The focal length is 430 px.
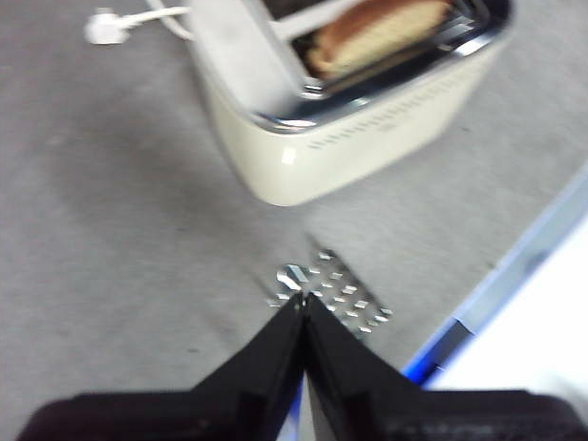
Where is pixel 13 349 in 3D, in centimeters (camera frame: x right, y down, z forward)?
(-26.1, 12.1, 41.1)

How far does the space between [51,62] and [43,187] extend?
0.514 feet

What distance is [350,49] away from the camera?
11.48 inches

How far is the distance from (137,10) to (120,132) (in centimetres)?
16.7

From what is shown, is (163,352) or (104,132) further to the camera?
(104,132)

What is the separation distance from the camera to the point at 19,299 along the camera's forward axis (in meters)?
0.425

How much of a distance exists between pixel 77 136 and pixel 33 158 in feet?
0.165

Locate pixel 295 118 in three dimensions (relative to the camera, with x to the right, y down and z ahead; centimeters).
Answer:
(0.1, -6.8, 29.1)

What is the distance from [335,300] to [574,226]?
0.285 metres

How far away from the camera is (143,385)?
408 mm

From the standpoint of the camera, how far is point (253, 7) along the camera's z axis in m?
0.314

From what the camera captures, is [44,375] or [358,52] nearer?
[358,52]

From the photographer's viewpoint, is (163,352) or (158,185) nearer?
(163,352)

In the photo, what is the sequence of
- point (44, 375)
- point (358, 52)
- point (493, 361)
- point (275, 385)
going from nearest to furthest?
point (275, 385)
point (358, 52)
point (44, 375)
point (493, 361)

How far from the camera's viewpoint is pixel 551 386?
42.7 cm

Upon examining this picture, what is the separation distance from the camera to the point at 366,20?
0.278 m

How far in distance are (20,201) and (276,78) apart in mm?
322

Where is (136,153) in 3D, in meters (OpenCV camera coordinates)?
(-0.171, -0.074, 0.479)

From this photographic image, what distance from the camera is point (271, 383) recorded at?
8.1 centimetres

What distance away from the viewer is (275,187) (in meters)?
0.401

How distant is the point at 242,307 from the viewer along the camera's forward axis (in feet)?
1.422

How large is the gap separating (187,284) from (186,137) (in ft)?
0.543

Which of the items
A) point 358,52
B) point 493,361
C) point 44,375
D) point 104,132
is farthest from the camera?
point 104,132
